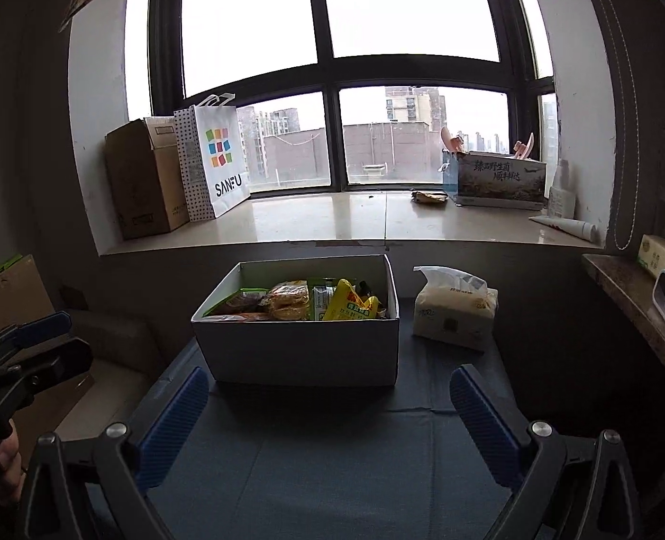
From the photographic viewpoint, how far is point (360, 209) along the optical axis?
0.810 metres

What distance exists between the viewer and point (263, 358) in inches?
15.38

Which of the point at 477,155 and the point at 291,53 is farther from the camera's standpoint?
the point at 291,53

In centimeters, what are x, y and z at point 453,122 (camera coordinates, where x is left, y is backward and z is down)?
(-45.7, -93.6, -56.3)

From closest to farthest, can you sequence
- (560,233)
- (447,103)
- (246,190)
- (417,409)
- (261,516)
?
(261,516), (417,409), (560,233), (447,103), (246,190)

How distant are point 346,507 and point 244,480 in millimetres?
124

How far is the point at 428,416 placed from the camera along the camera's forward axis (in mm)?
336

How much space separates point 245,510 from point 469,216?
76.4 centimetres

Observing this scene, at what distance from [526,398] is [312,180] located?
1.109 metres

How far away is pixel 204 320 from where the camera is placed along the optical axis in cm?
37.8

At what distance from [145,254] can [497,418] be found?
0.869 m

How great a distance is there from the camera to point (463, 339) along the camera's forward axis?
0.440 m

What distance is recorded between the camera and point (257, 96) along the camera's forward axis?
992mm

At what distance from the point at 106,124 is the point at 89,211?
32.9 centimetres

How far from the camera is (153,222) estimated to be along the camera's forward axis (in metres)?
0.831

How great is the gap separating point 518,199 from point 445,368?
63.9 centimetres

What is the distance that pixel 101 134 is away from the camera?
0.696 metres

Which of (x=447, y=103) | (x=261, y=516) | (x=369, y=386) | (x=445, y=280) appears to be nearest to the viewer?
(x=261, y=516)

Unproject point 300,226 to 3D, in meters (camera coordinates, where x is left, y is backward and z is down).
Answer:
(0.079, -0.715, -0.107)

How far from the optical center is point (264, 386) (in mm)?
413

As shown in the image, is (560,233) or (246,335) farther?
(560,233)

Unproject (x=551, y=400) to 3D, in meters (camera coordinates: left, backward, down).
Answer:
(-0.705, -0.666, 0.402)
